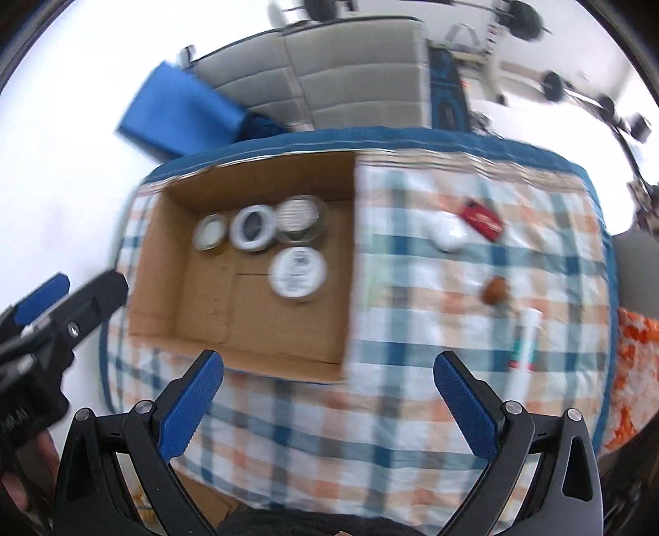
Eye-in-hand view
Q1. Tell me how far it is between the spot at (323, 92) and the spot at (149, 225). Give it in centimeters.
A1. 62.3 centimeters

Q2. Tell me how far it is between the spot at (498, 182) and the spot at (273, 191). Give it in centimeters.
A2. 35.0 centimeters

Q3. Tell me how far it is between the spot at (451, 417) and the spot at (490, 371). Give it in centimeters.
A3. 7.9 centimeters

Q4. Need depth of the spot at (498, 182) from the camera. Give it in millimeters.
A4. 306 millimeters

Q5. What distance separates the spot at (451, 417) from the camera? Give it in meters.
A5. 0.265 meters

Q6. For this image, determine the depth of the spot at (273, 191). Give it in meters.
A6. 0.362 meters

